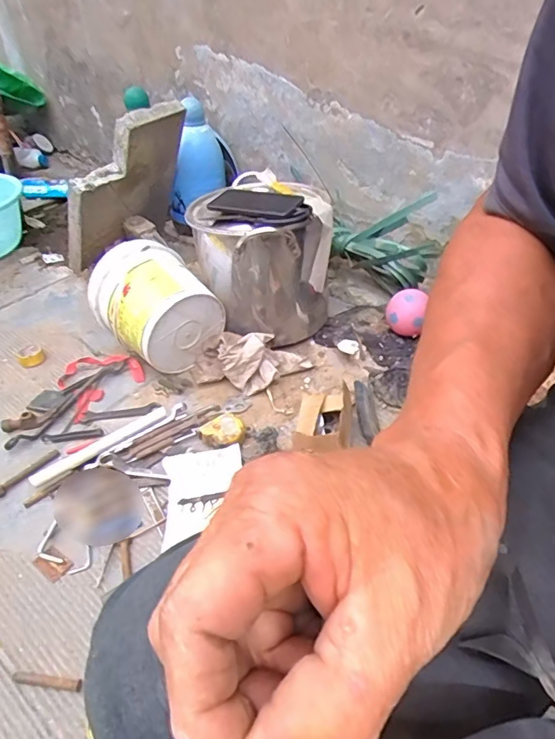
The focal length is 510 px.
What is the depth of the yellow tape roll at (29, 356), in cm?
105.3
